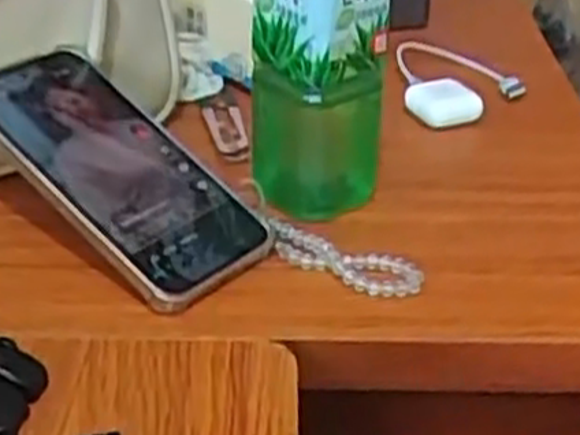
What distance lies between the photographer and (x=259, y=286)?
50.6 cm

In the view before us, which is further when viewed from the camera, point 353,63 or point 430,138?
point 430,138

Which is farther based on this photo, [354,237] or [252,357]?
[354,237]

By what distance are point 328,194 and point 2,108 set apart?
0.587 feet

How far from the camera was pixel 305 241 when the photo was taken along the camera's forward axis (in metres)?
0.527

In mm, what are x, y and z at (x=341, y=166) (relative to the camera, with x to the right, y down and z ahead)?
(28, -28, 558)

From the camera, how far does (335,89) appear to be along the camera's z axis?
0.517 meters

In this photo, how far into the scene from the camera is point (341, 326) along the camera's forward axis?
1.582 ft

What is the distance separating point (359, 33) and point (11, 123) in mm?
180

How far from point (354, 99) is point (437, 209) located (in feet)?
0.284

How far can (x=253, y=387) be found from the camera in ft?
1.451

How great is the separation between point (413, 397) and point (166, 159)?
0.584 feet

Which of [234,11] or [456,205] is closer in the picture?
[456,205]

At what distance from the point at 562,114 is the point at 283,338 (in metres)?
0.290

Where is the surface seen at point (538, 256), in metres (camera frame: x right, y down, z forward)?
(0.132, 0.021, 0.536)

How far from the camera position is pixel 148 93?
0.618 m

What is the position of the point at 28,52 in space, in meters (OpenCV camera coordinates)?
(-0.142, -0.090, 0.559)

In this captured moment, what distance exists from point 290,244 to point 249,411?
0.395 ft

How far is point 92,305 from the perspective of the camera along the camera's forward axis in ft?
1.597

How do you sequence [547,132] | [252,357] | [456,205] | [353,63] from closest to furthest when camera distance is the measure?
[252,357] → [353,63] → [456,205] → [547,132]

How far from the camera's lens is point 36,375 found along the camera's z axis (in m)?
0.434

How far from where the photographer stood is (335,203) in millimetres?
573

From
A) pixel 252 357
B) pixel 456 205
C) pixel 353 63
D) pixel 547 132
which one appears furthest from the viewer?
pixel 547 132
